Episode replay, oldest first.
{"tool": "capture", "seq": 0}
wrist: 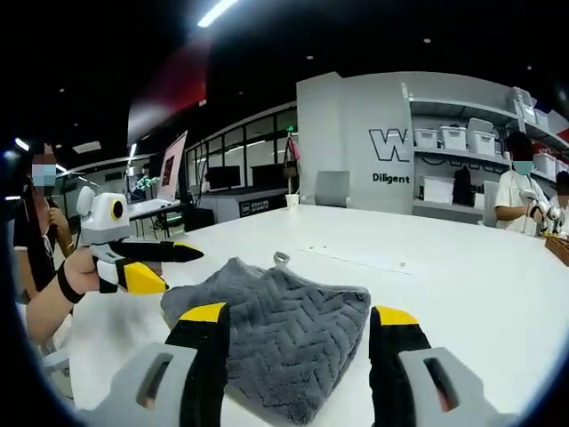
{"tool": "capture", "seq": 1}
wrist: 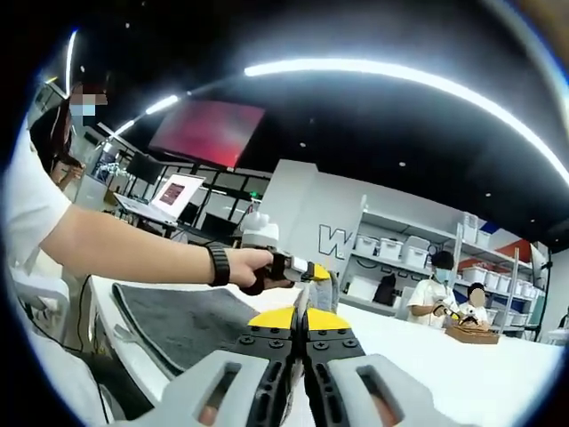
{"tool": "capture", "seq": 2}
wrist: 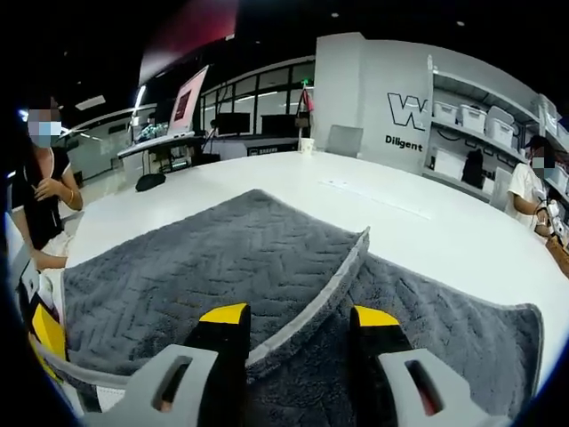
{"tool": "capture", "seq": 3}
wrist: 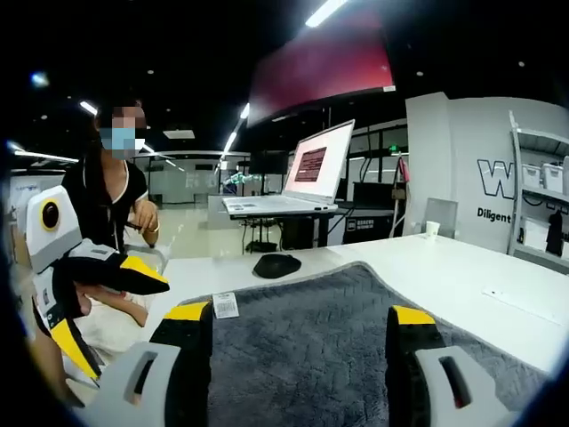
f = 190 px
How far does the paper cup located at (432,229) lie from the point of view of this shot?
69.5 centimeters.

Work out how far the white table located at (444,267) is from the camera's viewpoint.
38.8 centimeters.

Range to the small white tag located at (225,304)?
21.4 centimeters.

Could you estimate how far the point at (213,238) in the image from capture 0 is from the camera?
57.5 centimeters.

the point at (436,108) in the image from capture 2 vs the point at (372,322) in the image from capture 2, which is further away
The point at (436,108) in the image from capture 2.

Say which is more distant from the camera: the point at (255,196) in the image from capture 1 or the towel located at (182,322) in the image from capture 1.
The point at (255,196) in the image from capture 1.

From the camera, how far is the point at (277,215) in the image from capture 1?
301.9 centimeters.

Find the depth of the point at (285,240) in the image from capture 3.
272.2 centimeters.

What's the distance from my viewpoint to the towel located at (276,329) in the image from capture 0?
15.6 centimeters.

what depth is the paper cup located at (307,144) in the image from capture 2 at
90.3 centimeters.

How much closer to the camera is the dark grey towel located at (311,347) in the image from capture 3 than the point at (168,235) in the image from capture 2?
3.4 centimeters.

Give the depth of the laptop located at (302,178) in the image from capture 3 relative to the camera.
61.8 centimeters.

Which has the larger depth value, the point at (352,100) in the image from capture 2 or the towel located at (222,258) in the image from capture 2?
The point at (352,100) in the image from capture 2.

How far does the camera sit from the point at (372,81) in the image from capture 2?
187.9 centimeters.

